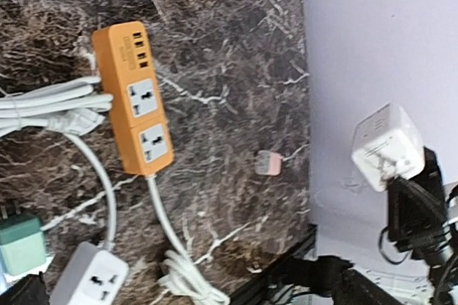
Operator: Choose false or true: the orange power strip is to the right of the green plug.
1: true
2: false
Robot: 1
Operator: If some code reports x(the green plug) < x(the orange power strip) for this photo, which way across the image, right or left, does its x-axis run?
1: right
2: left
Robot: 1
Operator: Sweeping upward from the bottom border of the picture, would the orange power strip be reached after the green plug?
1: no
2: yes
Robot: 2
